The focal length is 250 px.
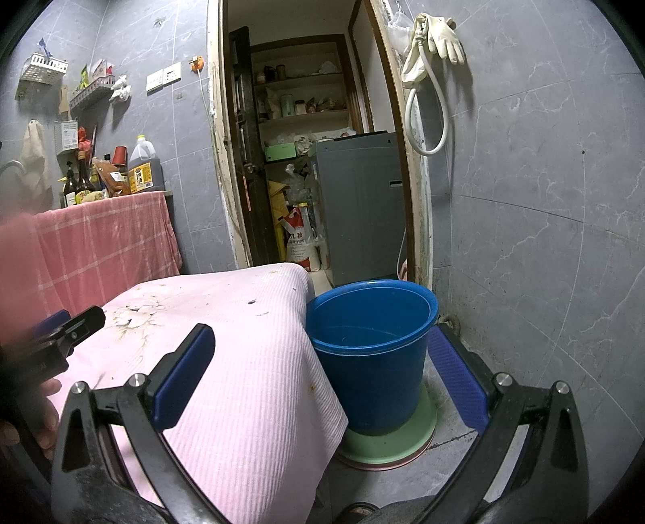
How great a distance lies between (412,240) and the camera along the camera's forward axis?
994mm

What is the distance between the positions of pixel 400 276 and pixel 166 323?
1226mm

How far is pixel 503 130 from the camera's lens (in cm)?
46.3

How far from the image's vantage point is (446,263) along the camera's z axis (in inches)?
37.02

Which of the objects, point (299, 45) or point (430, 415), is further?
point (299, 45)

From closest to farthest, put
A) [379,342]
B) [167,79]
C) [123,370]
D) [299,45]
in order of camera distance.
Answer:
[123,370]
[379,342]
[167,79]
[299,45]

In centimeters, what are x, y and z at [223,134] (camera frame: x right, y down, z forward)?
(-34.6, -45.0, 79.0)

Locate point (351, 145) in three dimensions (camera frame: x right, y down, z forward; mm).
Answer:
(172, -559, 1154)

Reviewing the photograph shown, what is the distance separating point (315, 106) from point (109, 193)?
182.3cm

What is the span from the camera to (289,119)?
1924mm

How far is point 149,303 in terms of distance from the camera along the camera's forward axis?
40.9 centimetres

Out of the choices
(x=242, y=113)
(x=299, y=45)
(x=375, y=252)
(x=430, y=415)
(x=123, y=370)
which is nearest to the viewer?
(x=123, y=370)

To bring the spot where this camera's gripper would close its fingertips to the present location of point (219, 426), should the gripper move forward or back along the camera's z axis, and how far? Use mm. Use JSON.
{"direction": "forward", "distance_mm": 28}

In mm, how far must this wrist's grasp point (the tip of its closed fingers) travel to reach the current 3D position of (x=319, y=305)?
417

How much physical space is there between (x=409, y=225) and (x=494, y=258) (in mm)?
426

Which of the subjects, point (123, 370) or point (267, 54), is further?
point (267, 54)

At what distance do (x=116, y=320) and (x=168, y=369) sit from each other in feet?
1.369

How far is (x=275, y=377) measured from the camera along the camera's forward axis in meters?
0.216

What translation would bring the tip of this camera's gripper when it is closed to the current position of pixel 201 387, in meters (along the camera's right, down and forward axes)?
(-0.113, 0.091, 0.066)

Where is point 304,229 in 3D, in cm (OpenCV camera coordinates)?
(-9.3, -19.3, 182.1)

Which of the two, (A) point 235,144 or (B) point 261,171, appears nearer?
(A) point 235,144

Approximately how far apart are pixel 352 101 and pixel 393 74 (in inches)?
47.40

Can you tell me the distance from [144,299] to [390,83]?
3.676 ft

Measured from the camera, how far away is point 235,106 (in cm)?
144.6

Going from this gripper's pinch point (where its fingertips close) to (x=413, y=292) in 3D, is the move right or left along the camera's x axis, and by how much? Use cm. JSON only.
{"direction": "right", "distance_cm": 20.4}

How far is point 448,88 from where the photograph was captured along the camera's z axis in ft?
2.102

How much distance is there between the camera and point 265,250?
1718mm
